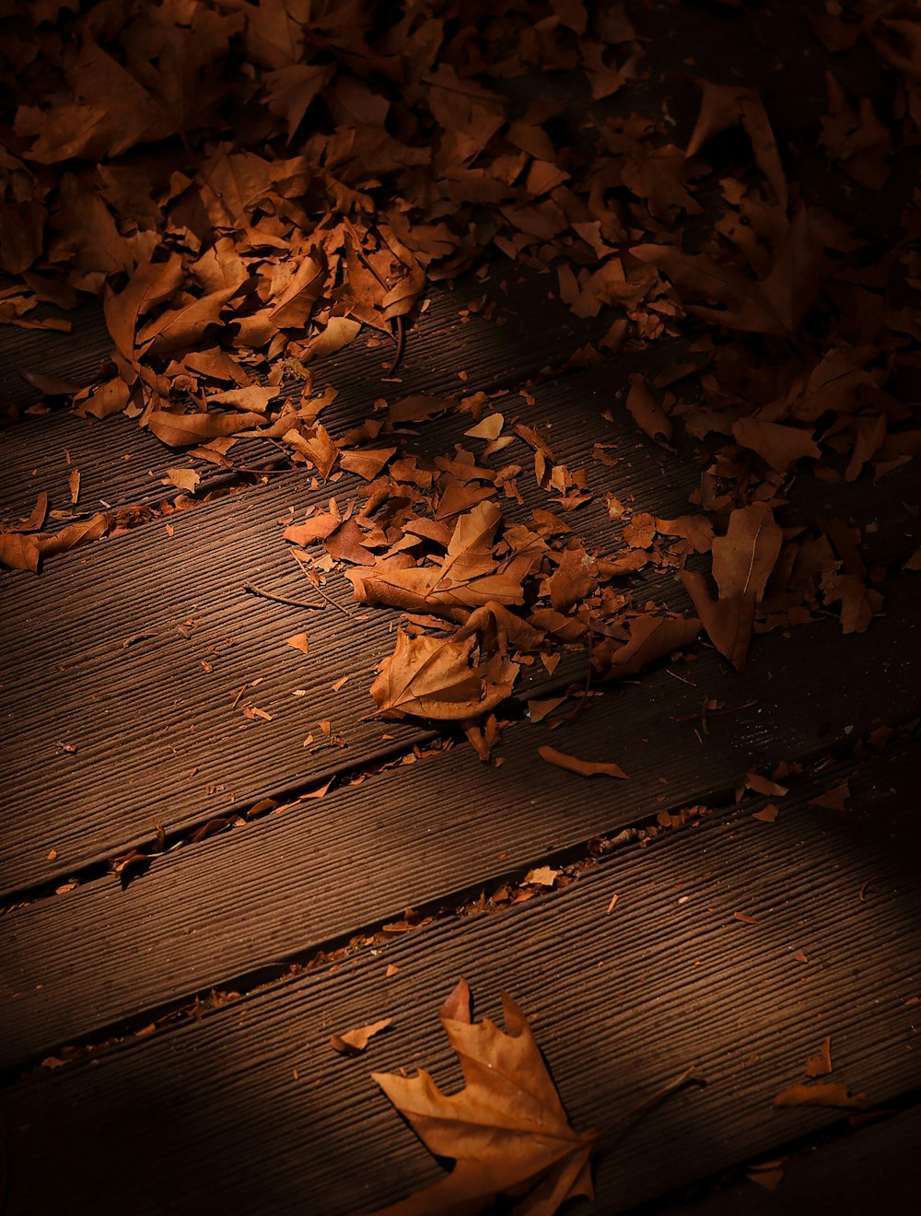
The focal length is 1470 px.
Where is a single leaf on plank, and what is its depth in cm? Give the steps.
Pixel: (440, 680)
Opposite edges: (376, 679), (514, 681)
Size in pixels = √((514 - 376)² + (681 - 679)²) = 138 px
Actual size ≈ 6.2 cm
Distance from the camera = focal length × actual size / size in pixels = 1470 × 6.2 / 138 = 66.0 cm
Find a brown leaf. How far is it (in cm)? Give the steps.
Pixel: (745, 291)
Opposite edges: (631, 251), (821, 281)
Size in pixels = √((821 - 631)² + (281 - 251)²) = 192 px
Actual size ≈ 9.2 cm
Distance from the camera = focal length × actual size / size in pixels = 1470 × 9.2 / 192 = 70.4 cm
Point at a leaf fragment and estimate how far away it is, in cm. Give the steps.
Pixel: (581, 764)
Opposite edges: (537, 753), (626, 776)
Size in pixels = √((626 - 537)² + (776 - 753)²) = 92 px
Actual size ≈ 4.1 cm
Distance from the camera = focal length × actual size / size in pixels = 1470 × 4.1 / 92 = 65.5 cm
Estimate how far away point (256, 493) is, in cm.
69.9
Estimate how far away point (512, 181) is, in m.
0.742
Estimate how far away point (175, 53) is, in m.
0.747
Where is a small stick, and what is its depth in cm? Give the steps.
Pixel: (277, 597)
Opposite edges: (243, 586), (320, 607)
Size in pixels = √((320 - 243)² + (607 - 586)²) = 80 px
Actual size ≈ 3.7 cm
Distance from the camera = focal length × actual size / size in pixels = 1470 × 3.7 / 80 = 68.0 cm
